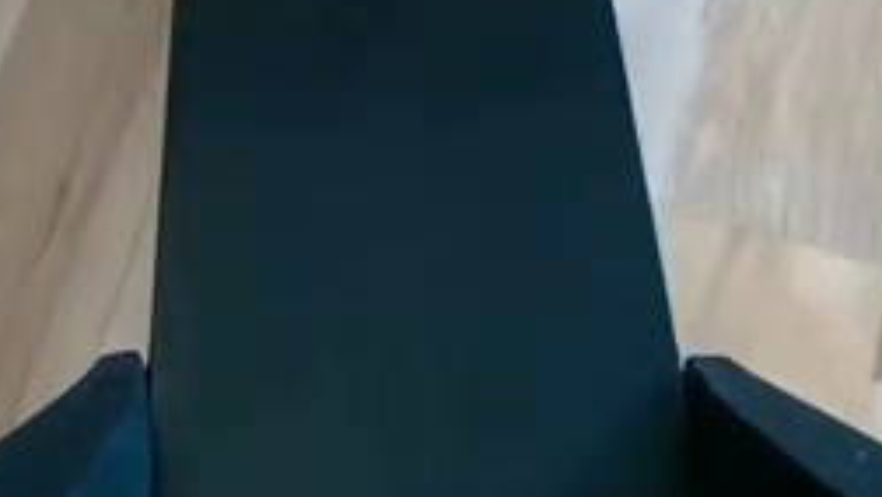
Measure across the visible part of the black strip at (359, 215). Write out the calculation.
Physical span: about 4.4 cm
Opposite edges: (162, 215), (649, 215)
Apparent span = 649 - 162 = 487 px
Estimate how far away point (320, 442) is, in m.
0.093
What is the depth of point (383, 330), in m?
0.098
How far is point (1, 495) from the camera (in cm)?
7.5
